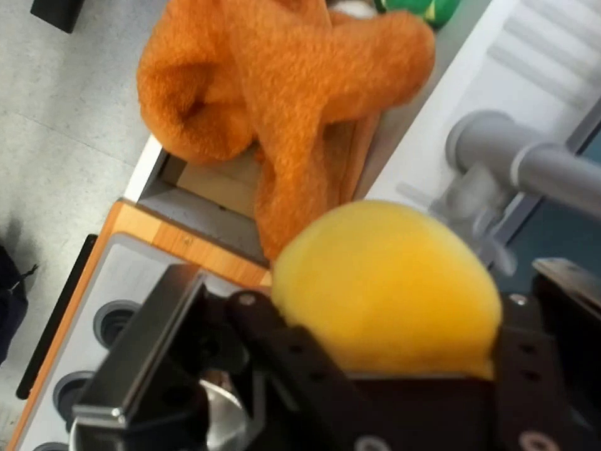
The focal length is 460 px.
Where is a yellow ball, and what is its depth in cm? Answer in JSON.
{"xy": [385, 285], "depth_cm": 11.3}
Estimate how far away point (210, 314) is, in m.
0.124
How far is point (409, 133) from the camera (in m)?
0.313
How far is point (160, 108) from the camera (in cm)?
29.5
